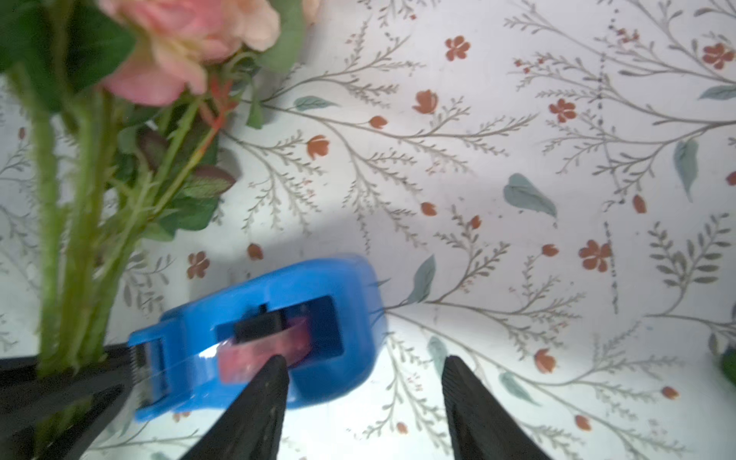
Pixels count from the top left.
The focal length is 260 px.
Q1. Of the spot at column 136, row 444 and the spot at column 616, row 428, is the latter farther from the camera?
A. Yes B. No
A1. B

Q2. Estimate the camera's range to the spot at column 503, row 106.
A. 15.9 cm B. 8.5 cm C. 4.5 cm
A2. A

Q3. How far is the spot at column 487, row 419 from me, looking through this camera?
A. 6.5 cm B. 13.7 cm
A3. A

Q4. I'd like the distance from the camera to the spot at column 338, row 286.
A. 5.9 cm B. 10.5 cm
A4. B

Q5. what is distance of the spot at column 239, row 173 to the camera
A. 17.2 cm B. 37.5 cm C. 7.9 cm
A5. A

Q6. Can you tell if the spot at column 435, row 150 is more than 39 cm away from the camera?
A. Yes B. No
A6. B

